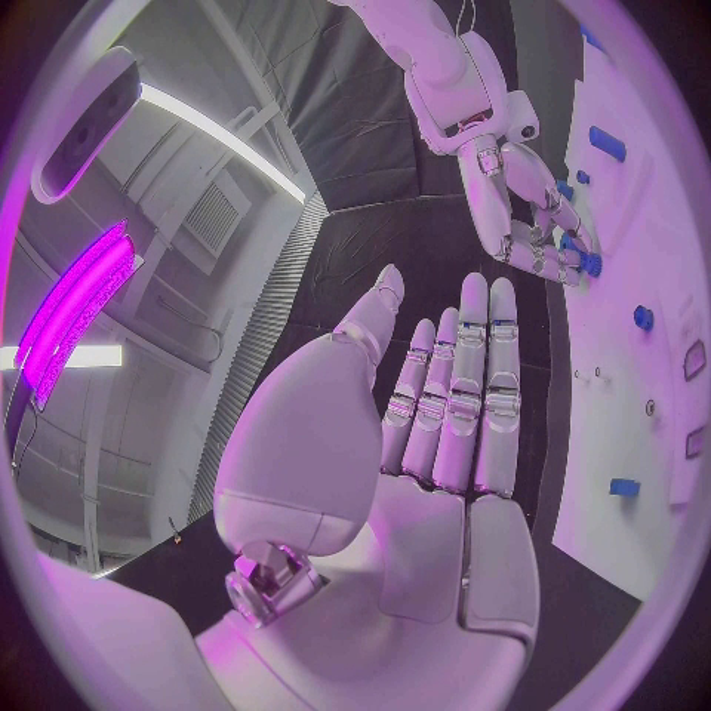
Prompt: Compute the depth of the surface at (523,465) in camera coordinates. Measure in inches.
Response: 18.8 inches

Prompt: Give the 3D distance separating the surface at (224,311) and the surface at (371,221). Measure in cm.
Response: 135.1 centimetres

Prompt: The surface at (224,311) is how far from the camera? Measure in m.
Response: 1.511 metres

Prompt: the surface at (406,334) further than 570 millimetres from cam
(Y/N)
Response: Y

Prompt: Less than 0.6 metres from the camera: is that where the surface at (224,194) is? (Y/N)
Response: N

